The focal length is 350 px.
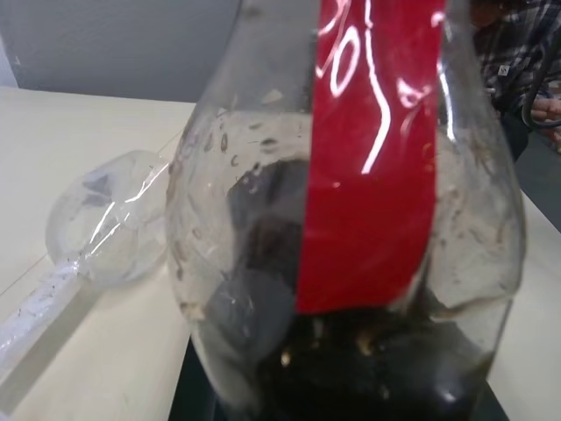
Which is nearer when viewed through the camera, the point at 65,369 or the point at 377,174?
the point at 377,174

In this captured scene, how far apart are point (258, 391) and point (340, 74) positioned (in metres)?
0.067

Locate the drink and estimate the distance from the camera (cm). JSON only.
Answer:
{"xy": [368, 368], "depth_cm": 6.2}

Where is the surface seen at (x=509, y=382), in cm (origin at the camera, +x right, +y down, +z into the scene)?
(12.2, 8.9, 18.1)

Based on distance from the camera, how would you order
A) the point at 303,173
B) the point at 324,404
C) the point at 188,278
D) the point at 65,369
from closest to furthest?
the point at 324,404
the point at 303,173
the point at 188,278
the point at 65,369

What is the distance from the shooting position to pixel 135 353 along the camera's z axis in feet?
0.609

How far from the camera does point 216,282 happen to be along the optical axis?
9.3cm

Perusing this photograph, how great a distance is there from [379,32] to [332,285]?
0.186 ft

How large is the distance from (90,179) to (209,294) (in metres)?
0.160

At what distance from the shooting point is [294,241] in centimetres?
8.0

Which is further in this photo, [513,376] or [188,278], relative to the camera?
[513,376]

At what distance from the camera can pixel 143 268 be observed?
0.233 metres

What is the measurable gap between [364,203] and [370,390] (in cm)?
3.4

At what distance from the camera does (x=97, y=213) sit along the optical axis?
0.202 m

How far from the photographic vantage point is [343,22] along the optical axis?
78 millimetres

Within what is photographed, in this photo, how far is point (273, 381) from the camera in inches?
2.49

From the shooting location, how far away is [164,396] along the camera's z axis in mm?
167

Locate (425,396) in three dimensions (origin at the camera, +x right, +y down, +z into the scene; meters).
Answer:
(0.026, 0.032, 0.061)
